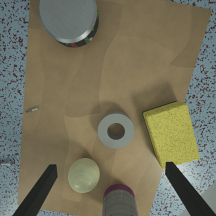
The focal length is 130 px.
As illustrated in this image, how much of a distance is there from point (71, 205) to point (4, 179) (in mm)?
157

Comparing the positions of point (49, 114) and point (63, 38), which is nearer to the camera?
point (63, 38)

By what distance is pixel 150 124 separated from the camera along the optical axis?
0.216 metres

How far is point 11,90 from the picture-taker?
0.804 feet

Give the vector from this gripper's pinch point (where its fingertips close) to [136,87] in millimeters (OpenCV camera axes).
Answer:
(49, -96, 110)

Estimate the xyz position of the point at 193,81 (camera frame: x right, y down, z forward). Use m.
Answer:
(0.152, -0.046, 0.233)

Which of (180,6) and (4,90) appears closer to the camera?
(180,6)

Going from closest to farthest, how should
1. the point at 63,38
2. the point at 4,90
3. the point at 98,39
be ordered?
the point at 63,38 < the point at 98,39 < the point at 4,90

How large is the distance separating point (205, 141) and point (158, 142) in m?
0.107

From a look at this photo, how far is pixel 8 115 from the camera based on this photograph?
0.837 ft

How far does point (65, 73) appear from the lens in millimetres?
236

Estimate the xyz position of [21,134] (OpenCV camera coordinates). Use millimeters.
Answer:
(-173, 53, 262)

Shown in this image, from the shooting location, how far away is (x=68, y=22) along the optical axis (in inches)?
7.38

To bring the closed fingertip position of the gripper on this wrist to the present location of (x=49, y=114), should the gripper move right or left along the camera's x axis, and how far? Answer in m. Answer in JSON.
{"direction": "left", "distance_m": 0.114}

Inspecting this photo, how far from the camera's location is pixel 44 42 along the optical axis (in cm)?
22.7

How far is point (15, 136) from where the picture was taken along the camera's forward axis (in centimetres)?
26.3

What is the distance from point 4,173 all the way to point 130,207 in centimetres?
26.6

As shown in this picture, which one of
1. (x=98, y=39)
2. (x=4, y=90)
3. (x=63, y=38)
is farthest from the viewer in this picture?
(x=4, y=90)

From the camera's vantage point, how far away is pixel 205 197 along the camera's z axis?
3.854 feet

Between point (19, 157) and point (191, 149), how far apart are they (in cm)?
33.0

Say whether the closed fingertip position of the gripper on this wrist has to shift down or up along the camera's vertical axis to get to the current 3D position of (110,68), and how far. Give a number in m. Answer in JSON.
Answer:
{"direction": "up", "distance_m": 0.129}

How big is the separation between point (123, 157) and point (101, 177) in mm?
65

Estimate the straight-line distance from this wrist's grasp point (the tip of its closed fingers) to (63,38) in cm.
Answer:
18.6

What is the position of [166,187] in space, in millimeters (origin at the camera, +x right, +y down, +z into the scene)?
(122, 168, 277)

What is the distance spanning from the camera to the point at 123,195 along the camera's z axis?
0.250 m

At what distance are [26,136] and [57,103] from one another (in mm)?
95
